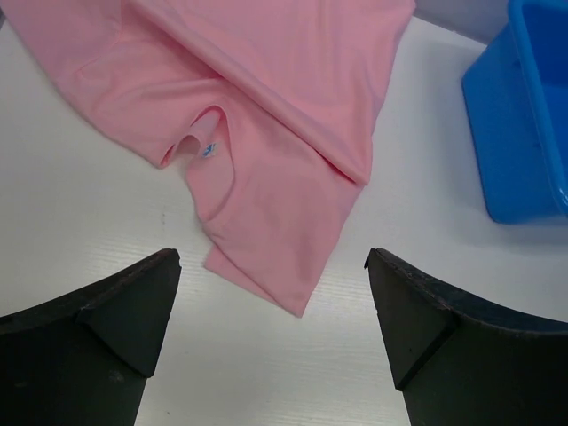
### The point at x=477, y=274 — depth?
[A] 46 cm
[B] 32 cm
A

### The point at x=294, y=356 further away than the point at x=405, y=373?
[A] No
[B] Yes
B

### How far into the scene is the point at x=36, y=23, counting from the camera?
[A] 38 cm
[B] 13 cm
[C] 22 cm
A

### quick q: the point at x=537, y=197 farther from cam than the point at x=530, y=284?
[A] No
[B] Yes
A

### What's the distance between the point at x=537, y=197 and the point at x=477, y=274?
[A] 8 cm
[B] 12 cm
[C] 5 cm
B

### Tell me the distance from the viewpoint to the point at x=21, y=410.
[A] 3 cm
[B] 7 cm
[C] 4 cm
B

